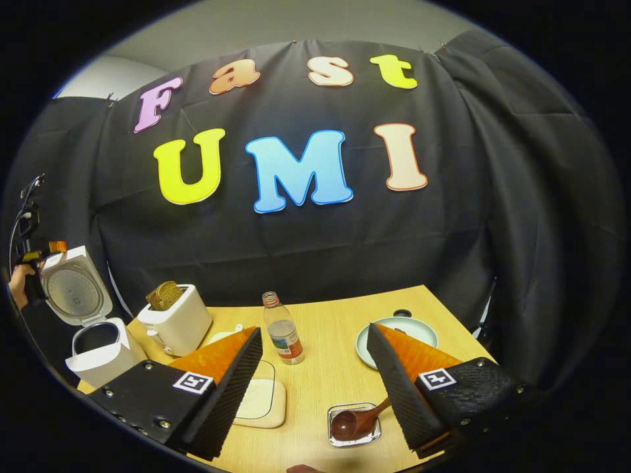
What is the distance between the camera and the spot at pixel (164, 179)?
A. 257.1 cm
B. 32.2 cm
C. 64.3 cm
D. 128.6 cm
C
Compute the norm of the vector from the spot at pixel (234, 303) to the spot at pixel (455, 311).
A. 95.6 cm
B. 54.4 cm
A
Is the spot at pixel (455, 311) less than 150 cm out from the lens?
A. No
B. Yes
B
